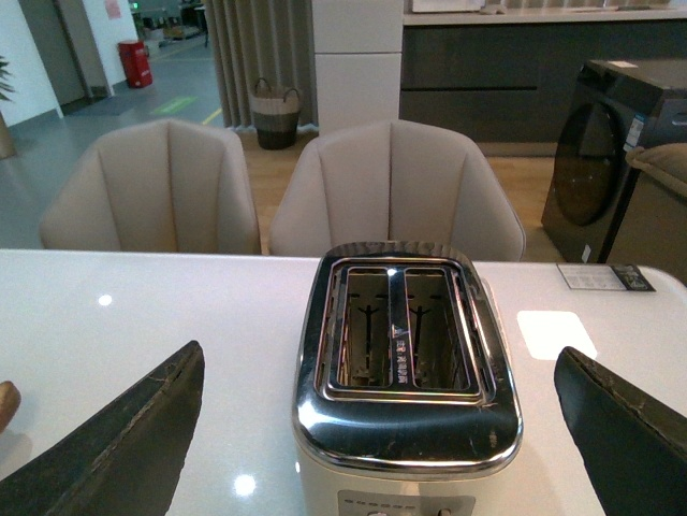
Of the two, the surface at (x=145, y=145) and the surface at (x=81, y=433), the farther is the surface at (x=145, y=145).
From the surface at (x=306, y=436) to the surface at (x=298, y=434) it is 0.007 m.
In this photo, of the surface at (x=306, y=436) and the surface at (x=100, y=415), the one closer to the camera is the surface at (x=100, y=415).
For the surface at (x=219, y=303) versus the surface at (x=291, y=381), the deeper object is the surface at (x=219, y=303).
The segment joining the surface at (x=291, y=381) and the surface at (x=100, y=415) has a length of 0.485 m.
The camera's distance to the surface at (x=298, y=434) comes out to 0.267 m.
